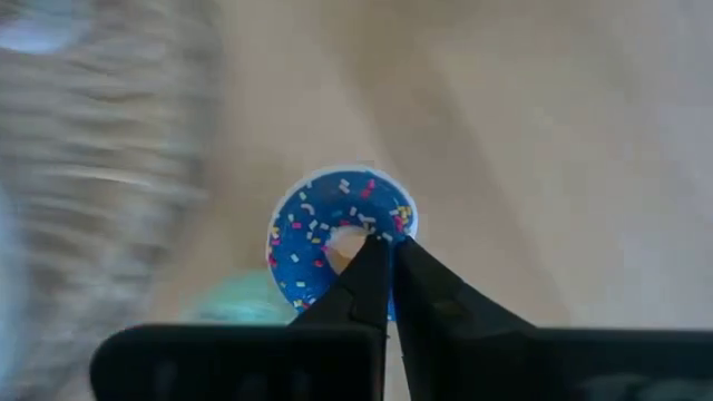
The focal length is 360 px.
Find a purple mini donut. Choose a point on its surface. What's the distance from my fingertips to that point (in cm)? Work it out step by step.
Where the fingertips would meet: at (391, 260), depth ≈ 10.9 cm
Purple mini donut: at (333, 217), depth ≈ 10.3 cm
Ahead = object depth − fingertip depth = 10.3 − 10.9 = -0.6 cm
Right of the fingertips ≈ -1.7 cm
Down from the fingertips ≈ -1.3 cm
Total distance = √(ahead² + right² + down²) = √((-0.6)² + (-1.7)² + (-1.3)²) = 2.2 cm
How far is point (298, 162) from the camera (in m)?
0.190
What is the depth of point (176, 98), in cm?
18.5
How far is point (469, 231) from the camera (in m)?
0.189
